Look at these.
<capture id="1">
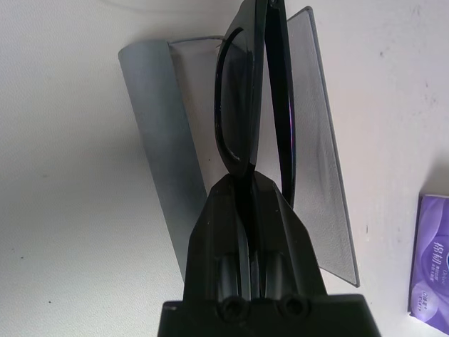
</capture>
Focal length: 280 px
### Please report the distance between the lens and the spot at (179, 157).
Looks like 146 millimeters.

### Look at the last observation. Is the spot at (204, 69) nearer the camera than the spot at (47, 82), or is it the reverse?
The spot at (47, 82) is nearer the lens.

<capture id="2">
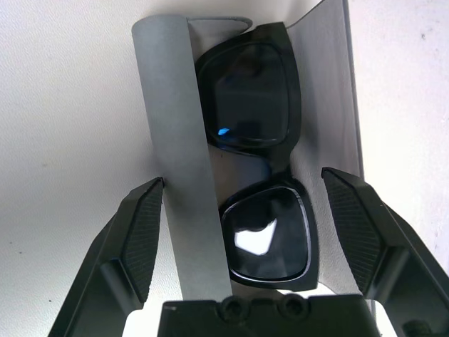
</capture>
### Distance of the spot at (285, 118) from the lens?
Its depth is about 144 millimeters.

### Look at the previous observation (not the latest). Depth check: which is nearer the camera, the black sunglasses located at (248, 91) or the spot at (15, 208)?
Pretty sure it's the black sunglasses located at (248, 91).

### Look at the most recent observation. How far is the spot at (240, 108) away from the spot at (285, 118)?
Approximately 24 millimeters.

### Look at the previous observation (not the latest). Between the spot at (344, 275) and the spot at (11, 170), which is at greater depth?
The spot at (344, 275), by depth.

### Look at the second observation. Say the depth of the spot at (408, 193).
I'd estimate 212 millimeters.

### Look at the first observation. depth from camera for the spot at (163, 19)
Its depth is about 167 millimeters.

